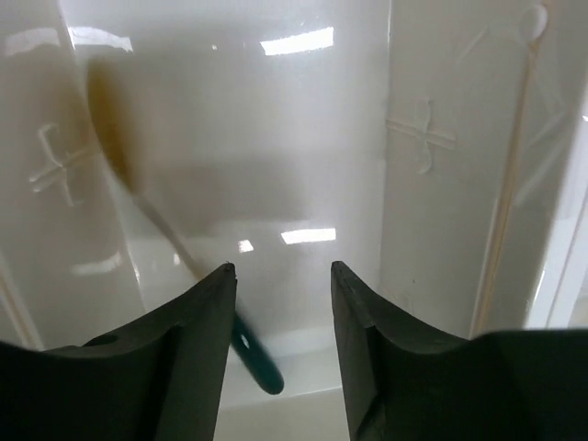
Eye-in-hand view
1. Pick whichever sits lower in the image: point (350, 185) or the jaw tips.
the jaw tips
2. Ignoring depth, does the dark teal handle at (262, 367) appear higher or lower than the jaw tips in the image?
lower
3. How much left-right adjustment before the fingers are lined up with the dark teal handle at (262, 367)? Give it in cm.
1.4 to the left
